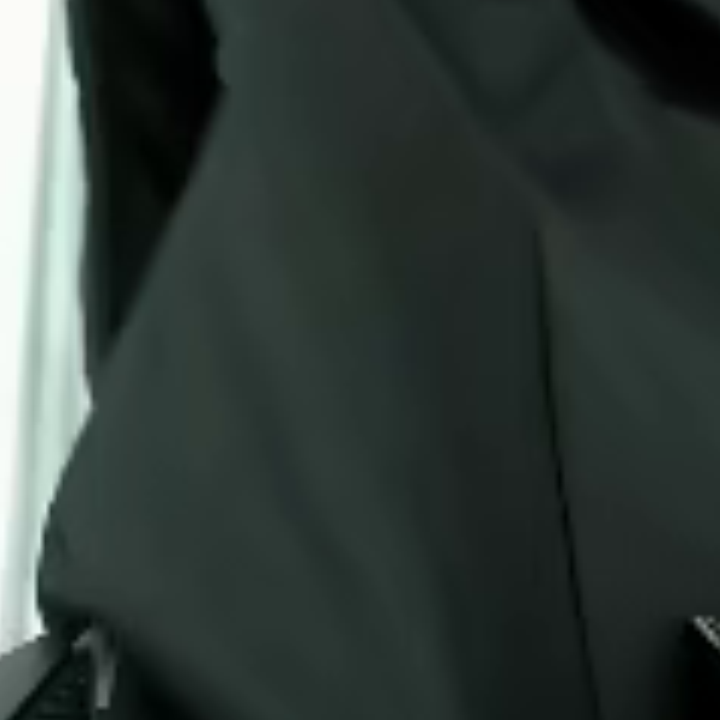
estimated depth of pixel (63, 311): 672 mm.
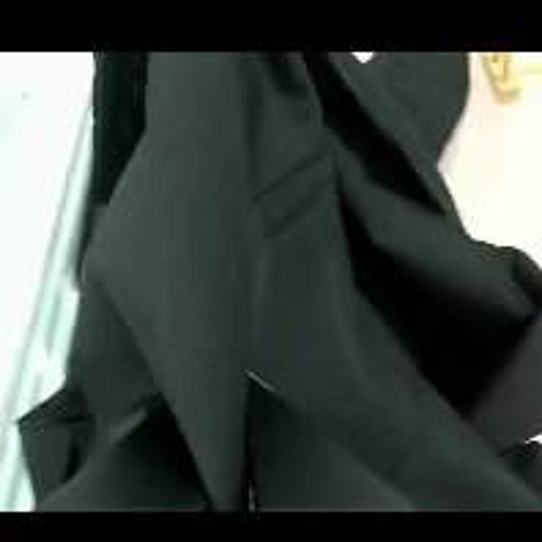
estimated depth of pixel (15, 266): 578 mm.
